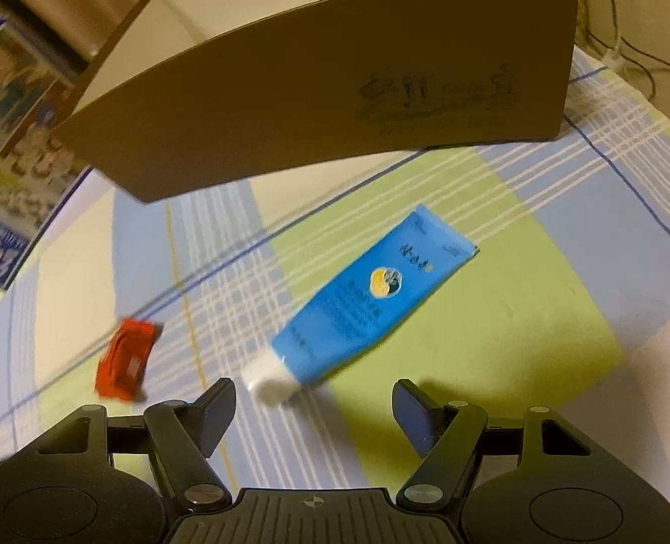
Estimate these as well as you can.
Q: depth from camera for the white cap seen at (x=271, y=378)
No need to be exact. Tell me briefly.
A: Roughly 0.18 m.
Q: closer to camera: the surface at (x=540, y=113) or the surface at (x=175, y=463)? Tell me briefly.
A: It's the surface at (x=175, y=463).
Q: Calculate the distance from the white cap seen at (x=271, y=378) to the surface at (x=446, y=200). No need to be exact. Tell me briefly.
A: roughly 0.14 m
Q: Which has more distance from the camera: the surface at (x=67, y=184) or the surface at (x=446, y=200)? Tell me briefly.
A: The surface at (x=67, y=184) sits farther back.
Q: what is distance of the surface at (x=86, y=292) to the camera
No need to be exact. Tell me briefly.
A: Somewhere near 0.29 m.
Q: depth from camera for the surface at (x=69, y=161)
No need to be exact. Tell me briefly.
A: The depth is 0.35 m.
